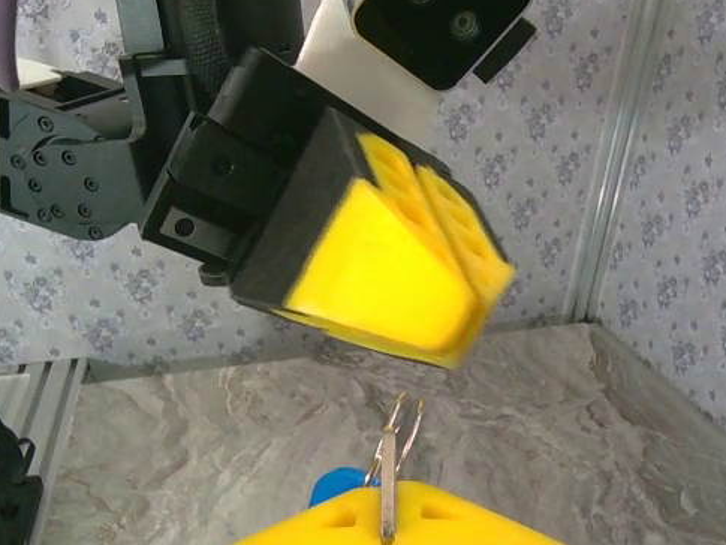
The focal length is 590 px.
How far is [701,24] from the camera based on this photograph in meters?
0.685

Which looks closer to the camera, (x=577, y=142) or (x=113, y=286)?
(x=113, y=286)

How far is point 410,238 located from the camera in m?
0.126

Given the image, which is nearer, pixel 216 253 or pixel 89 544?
pixel 216 253

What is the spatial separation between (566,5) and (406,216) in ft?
2.316

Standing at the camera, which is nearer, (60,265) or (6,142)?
(6,142)

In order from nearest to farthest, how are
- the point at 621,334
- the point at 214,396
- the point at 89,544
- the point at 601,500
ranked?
the point at 89,544
the point at 601,500
the point at 214,396
the point at 621,334

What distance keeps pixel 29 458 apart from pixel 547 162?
0.707 metres

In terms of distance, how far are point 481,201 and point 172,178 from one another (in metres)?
0.678

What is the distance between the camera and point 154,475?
1.901 feet

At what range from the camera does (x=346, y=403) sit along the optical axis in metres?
0.692

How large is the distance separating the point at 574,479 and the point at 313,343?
1.308 ft

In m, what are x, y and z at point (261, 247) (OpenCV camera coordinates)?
(-0.028, -0.007, 0.162)

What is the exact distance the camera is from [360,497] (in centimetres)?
8.4

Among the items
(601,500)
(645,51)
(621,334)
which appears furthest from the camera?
(621,334)

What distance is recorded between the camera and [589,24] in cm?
74.1

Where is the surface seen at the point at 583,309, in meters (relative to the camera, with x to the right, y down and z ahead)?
(0.352, 0.059, 0.923)

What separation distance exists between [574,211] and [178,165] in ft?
2.572

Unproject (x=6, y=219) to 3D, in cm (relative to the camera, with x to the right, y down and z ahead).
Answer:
(-40.0, -5.9, 66.5)

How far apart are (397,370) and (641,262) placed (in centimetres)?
37.9

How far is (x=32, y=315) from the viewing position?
0.719m

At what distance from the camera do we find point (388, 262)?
0.128 meters

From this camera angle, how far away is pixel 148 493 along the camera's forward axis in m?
0.559
